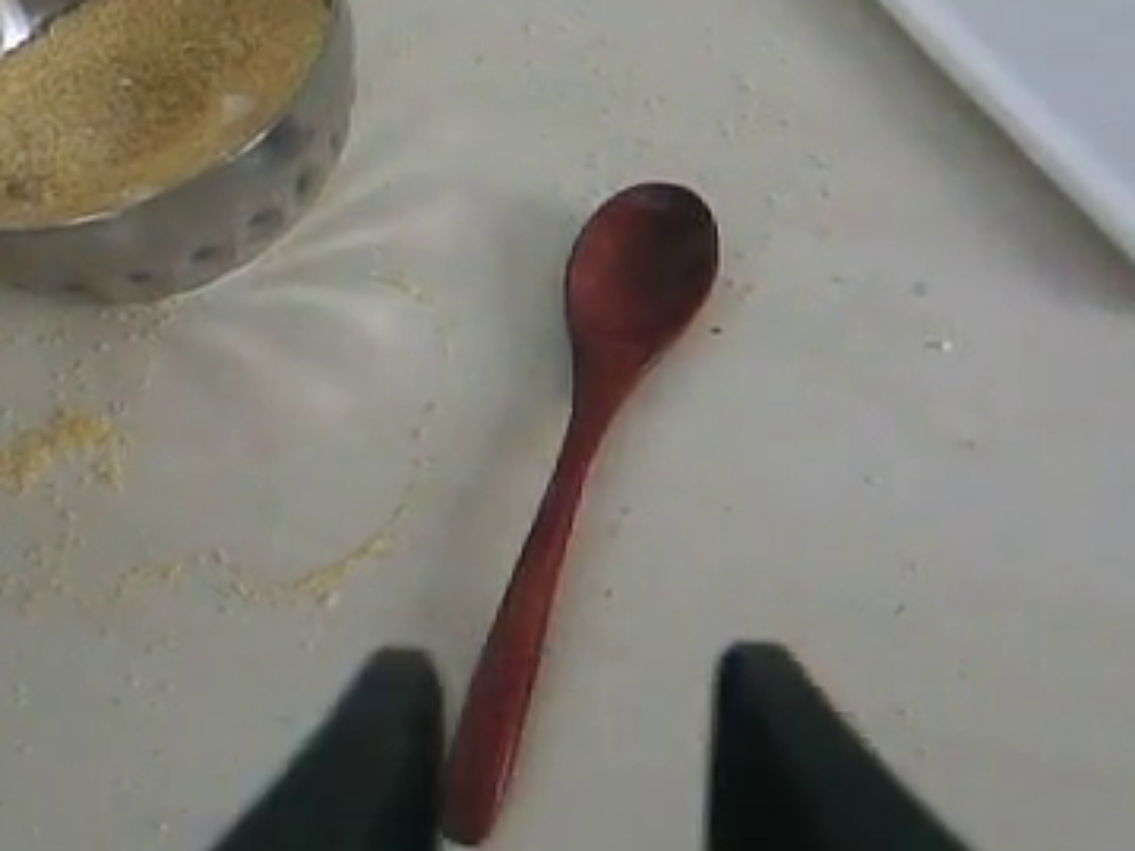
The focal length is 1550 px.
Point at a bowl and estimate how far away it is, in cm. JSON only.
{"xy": [194, 232], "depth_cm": 39.8}
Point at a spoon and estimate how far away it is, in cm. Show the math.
Position in the image: (643, 257)
Edge pixels: (453, 738), (675, 186)
Span in pixels = √((675 − 453)² + (738 − 186)²) = 595 px
Actual span ≈ 15.6 cm
Distance from the camera = focal length × actual span ÷ span in pixels = 1550 × 15.6 ÷ 595 = 40.6 cm
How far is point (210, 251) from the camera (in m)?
0.408
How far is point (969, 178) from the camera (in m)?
0.427
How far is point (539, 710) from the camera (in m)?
0.356
